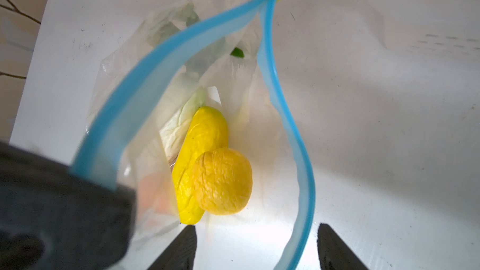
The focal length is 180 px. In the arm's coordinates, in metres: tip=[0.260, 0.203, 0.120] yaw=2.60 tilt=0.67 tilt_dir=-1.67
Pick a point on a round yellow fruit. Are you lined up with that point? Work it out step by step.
Round yellow fruit: at (221, 169)
Going straight down, the gripper lands at: (286, 194)
Error right in the image: about -0.043 m
Error up in the image: about 0.029 m
Image right, in the arm's axes = (cos(yaw), sin(yaw)) = (cos(2.60), sin(2.60)) = (-0.857, 0.516)
Image up, in the arm's axes = (-sin(yaw), cos(yaw)) = (-0.516, -0.857)
Move = error right * image right + error up * image up = -0.043 * (-0.857, 0.516) + 0.029 * (-0.516, -0.857) = (0.022, -0.047) m
Target = tip + move = (0.260, 0.203) + (0.022, -0.047) = (0.282, 0.156) m
Length of the move = sqrt(0.022^2 + (-0.047)^2) = 0.052 m
Lined up (within 0.02 m)? 0.052 >= 0.02, so no
